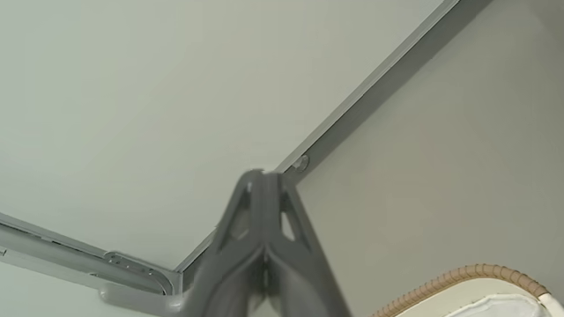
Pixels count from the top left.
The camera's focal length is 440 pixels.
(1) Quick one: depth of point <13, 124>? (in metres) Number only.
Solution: 0.636
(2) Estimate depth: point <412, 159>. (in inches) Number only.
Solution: 25.2
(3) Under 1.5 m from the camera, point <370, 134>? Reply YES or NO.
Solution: YES
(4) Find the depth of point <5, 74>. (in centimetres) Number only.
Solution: 58.5
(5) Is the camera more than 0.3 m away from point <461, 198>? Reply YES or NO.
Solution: YES
